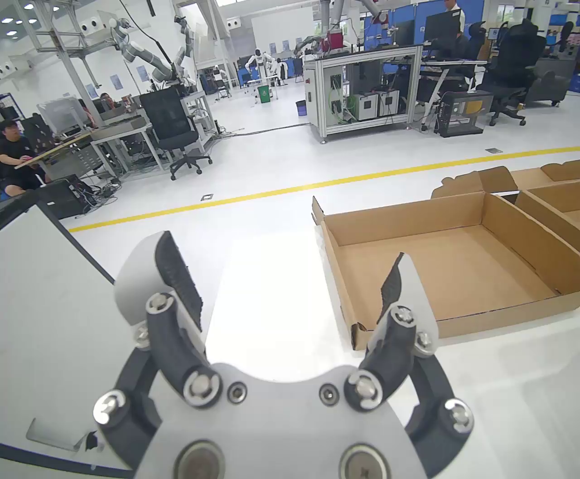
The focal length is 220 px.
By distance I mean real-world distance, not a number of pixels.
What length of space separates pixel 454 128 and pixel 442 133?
144mm

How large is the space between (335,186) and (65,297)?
1.98 metres

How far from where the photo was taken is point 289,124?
3953mm

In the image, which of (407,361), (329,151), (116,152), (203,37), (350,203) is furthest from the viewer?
(203,37)

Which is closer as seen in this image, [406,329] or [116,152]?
[406,329]

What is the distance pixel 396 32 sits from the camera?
2.62 meters

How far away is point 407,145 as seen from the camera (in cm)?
245.2

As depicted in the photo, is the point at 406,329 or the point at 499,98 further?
the point at 499,98

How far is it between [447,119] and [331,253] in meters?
3.12

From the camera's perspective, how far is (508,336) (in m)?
0.25

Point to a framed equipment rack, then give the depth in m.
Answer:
(358,97), 2.760 m

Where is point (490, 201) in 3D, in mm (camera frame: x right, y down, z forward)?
(385, -75, 380)

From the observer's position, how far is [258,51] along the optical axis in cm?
531.7

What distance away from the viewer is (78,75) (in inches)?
119.59

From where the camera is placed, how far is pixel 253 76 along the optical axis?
6119 mm

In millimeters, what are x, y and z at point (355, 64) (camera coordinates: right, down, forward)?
(974, -2388, 2799)

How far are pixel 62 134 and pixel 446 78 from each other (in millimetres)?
5199

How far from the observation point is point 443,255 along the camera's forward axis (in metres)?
0.37
